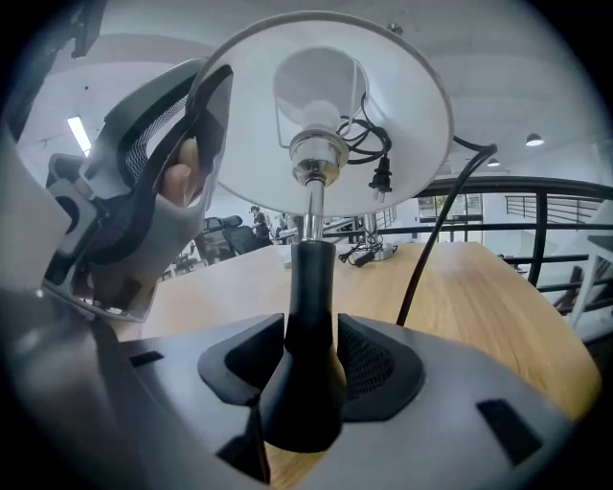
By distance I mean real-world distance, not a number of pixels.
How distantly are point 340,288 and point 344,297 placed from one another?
3.6 centimetres

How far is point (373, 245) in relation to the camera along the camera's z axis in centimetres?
45.4

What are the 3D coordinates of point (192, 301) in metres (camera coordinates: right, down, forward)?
(-0.326, 0.164, 0.334)

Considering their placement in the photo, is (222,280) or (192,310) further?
(222,280)

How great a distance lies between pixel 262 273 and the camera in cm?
50.8

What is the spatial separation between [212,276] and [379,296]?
24.75 inches

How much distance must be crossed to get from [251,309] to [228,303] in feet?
0.268

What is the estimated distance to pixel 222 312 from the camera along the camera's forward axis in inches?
10.98

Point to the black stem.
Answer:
[309,286]

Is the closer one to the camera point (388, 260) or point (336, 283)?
point (336, 283)

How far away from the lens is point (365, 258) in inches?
15.92

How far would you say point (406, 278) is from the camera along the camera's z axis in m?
0.289

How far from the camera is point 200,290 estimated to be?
0.413 metres

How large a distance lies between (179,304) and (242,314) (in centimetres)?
24.0

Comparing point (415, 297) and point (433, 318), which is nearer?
point (433, 318)

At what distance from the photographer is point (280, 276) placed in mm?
457

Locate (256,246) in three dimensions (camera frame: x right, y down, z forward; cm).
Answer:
(-59.4, 2.2, 162.6)

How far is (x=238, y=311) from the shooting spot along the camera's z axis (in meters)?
0.280
